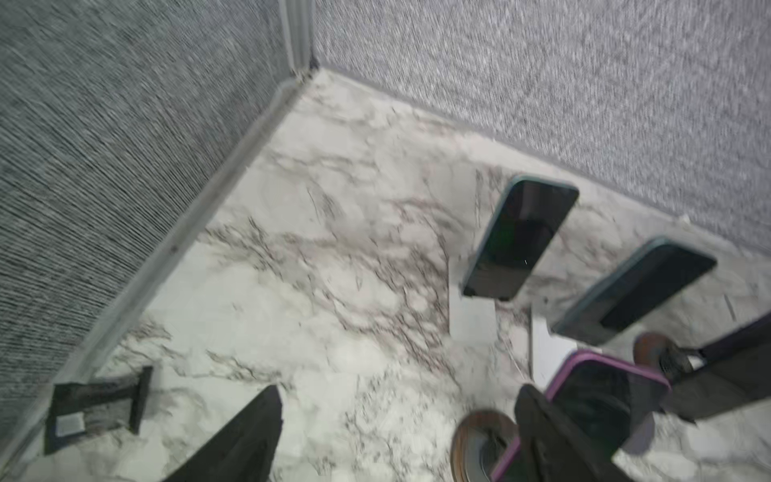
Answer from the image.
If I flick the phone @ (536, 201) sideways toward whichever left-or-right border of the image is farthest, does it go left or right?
left
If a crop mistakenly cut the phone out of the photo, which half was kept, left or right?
left
